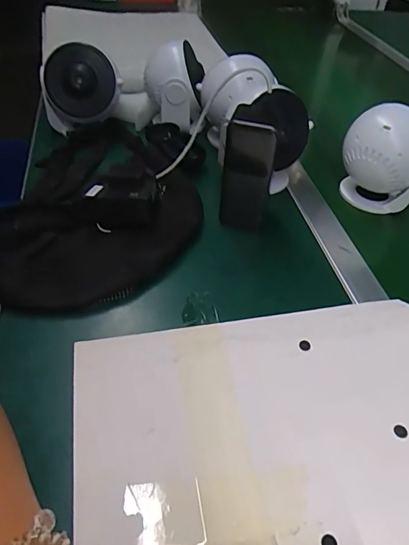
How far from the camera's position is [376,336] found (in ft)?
1.333

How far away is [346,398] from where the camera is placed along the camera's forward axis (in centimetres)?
36.2

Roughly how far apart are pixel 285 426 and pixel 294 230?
1.008ft

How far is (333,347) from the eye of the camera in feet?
1.294

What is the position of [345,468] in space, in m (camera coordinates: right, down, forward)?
(0.106, 0.147, 0.320)

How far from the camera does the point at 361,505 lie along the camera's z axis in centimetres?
29.9

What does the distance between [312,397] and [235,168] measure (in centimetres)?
25.4

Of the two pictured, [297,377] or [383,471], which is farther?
[297,377]

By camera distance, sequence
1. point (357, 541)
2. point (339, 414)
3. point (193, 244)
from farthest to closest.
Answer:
1. point (193, 244)
2. point (339, 414)
3. point (357, 541)

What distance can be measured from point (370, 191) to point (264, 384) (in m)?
0.335

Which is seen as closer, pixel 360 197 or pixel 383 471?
pixel 383 471

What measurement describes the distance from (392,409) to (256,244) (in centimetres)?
23.3

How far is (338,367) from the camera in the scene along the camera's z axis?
1.247ft

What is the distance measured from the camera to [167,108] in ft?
2.146

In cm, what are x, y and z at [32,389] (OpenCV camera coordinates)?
(-14.3, 9.8, 35.6)

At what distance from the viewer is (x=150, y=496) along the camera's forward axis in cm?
29.3

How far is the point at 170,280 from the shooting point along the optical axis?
447mm

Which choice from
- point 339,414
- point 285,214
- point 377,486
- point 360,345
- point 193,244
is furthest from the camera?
point 285,214

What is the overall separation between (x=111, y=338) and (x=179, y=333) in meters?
0.063

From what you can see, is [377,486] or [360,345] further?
[360,345]

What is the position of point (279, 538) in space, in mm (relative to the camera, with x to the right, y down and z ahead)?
(49, 175, 279)

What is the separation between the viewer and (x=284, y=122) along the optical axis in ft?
1.607

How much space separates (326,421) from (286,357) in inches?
2.51
